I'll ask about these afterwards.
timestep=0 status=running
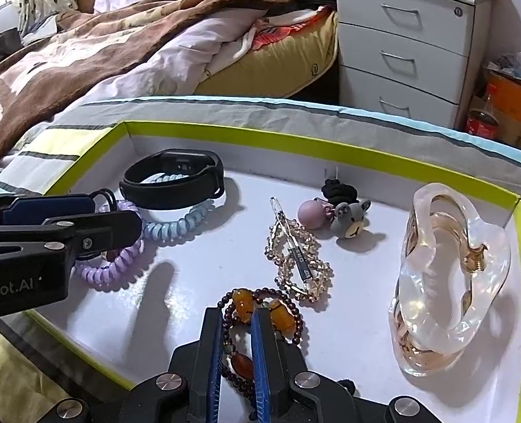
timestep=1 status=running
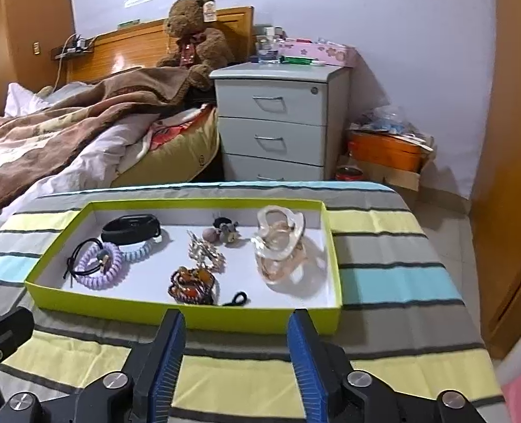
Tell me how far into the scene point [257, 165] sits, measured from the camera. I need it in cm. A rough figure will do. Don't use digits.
One hundred fourteen centimetres
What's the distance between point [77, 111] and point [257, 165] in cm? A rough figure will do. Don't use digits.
Seventy-two centimetres
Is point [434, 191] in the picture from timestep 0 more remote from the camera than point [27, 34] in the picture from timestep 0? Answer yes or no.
No
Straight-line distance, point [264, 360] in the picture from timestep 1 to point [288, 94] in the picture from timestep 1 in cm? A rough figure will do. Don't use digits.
Eighty-nine centimetres
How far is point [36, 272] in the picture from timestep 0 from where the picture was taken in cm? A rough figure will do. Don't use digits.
Eight centimetres
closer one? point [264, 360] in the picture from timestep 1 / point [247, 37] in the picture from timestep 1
Point [264, 360] in the picture from timestep 1
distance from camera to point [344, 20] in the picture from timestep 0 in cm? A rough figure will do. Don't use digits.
Seventy-eight centimetres
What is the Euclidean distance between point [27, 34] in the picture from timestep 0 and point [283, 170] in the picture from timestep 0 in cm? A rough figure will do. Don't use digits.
Two hundred seventy-one centimetres
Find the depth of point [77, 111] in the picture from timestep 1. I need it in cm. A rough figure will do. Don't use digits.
One hundred four centimetres
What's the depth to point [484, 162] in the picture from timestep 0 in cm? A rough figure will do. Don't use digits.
Twenty centimetres
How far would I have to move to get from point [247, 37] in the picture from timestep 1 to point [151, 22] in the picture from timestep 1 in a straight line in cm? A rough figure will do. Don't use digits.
Sixty centimetres
